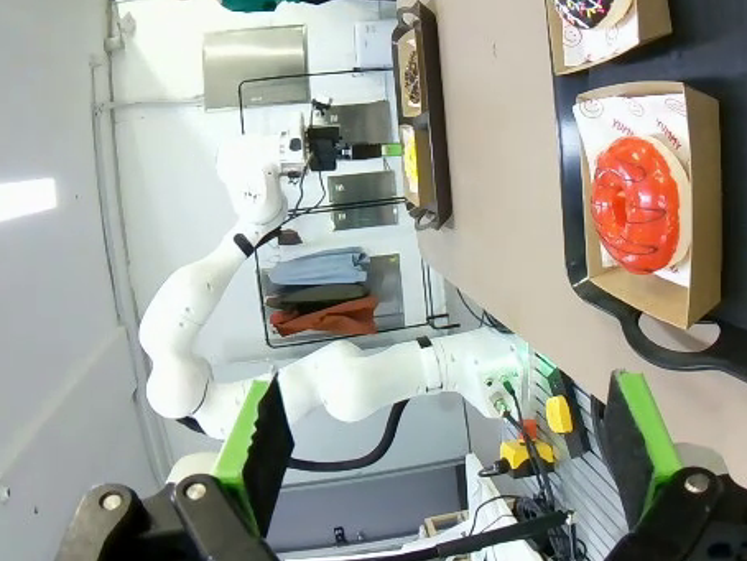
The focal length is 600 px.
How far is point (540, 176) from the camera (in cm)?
60.3
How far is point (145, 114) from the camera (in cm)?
416.8
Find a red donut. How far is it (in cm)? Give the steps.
Location: (640, 188)
Opposite edges: (640, 137), (640, 272)
Apparent size = 272 − 137 = 135 px
Actual size ≈ 8.6 cm
Distance = focal length × actual size ÷ apparent size = 600 × 8.6 ÷ 135 = 38.2 cm
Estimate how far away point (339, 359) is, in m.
1.083
